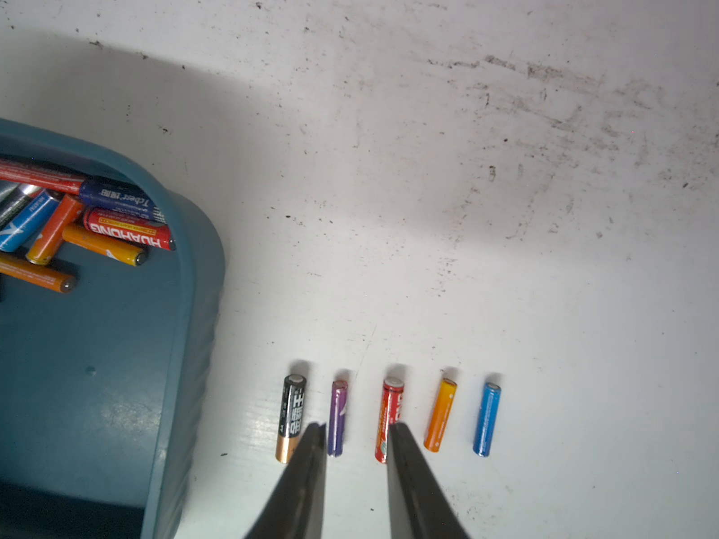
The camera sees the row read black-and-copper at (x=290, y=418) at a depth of 18 cm.
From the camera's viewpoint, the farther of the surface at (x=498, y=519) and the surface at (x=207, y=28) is the surface at (x=498, y=519).
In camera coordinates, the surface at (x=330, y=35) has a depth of 18 cm.
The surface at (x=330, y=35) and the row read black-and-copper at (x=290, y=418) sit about 21 cm from each other.
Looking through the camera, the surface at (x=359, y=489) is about 20 cm away.
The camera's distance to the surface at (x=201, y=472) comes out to 19 cm.
